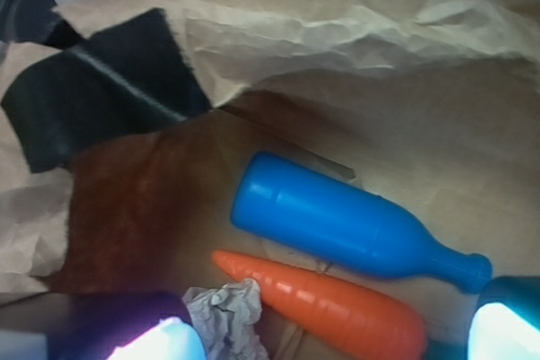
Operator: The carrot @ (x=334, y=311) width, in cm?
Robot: Best guess: 2.6 cm.
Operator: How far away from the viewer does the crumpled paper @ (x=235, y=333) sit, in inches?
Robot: Approximately 5.2 in.
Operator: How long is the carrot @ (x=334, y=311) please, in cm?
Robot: 9.6 cm.
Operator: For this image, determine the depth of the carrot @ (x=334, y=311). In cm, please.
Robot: 14.6 cm.
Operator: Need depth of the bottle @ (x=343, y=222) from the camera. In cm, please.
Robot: Close to 14.0 cm.
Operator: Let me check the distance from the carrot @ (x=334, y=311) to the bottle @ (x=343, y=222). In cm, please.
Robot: Close to 3.8 cm.
